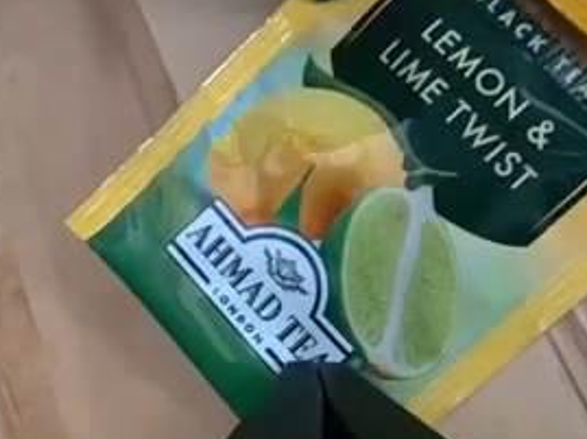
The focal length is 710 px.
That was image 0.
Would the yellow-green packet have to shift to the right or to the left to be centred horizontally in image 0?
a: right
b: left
b
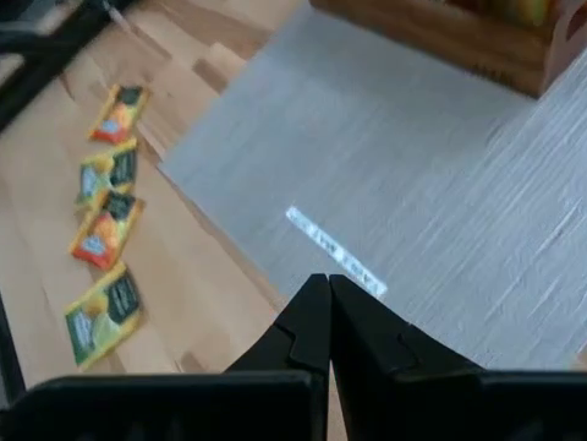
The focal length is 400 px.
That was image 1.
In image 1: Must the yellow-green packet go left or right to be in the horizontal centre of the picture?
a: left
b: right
b
